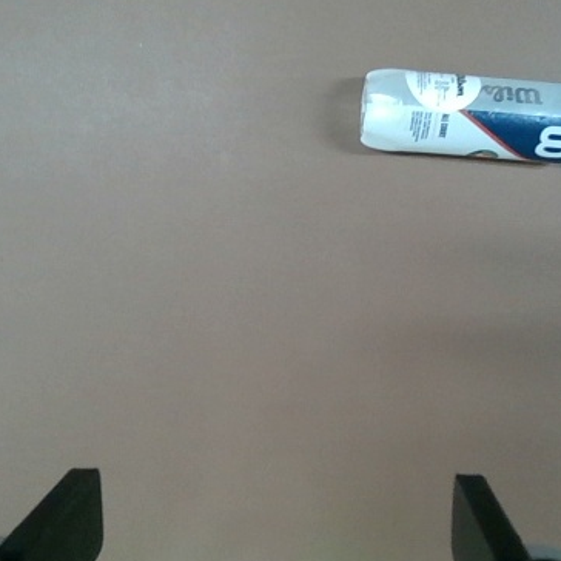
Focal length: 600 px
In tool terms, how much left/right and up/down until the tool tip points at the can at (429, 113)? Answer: right: 4.4 inches, then up: 7.2 inches
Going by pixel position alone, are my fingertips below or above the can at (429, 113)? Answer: below
